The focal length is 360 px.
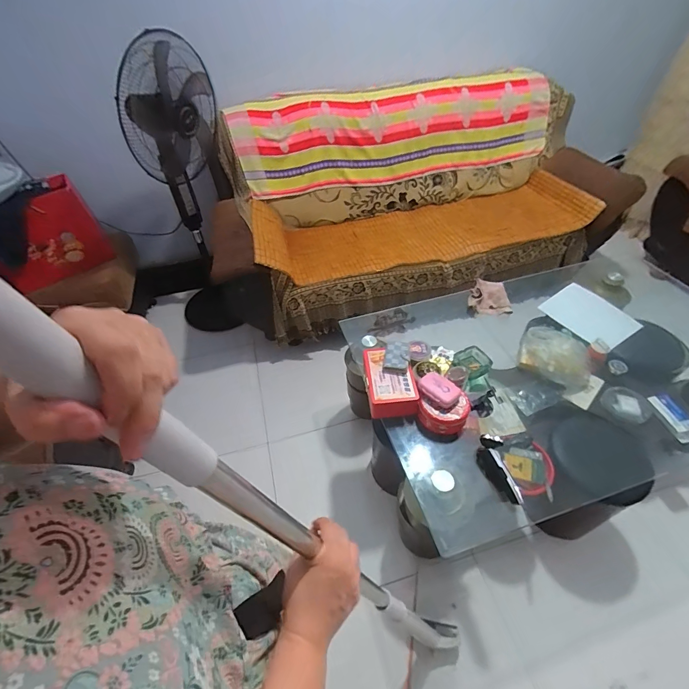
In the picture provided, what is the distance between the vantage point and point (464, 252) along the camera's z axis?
1664 millimetres

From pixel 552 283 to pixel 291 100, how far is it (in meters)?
1.523

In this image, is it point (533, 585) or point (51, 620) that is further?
point (533, 585)

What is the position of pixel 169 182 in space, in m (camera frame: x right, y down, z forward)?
(-0.694, -0.640, 1.409)

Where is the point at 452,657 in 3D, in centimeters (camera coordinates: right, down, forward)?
(29.1, 84.5, 96.1)

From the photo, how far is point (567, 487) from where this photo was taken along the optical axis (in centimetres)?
103.0

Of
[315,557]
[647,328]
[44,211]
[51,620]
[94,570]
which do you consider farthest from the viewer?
[44,211]

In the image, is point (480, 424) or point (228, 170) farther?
point (228, 170)

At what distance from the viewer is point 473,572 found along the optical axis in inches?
44.54

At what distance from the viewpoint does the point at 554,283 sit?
1.792 meters

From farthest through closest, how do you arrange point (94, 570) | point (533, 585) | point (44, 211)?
point (44, 211) > point (533, 585) > point (94, 570)

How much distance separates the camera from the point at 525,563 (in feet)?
3.764

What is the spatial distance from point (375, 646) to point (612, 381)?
3.690 feet

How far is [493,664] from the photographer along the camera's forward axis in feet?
3.199

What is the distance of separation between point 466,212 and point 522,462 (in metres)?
1.352

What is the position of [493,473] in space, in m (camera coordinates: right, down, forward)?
(0.426, 0.368, 1.016)

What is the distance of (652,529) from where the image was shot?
122.8 cm

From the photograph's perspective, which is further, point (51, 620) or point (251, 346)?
point (251, 346)

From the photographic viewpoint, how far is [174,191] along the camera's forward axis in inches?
56.79

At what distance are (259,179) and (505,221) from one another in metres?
1.218

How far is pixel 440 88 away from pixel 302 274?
116.7 cm

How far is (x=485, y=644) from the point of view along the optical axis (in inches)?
39.65

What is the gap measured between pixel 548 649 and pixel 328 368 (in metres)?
1.223
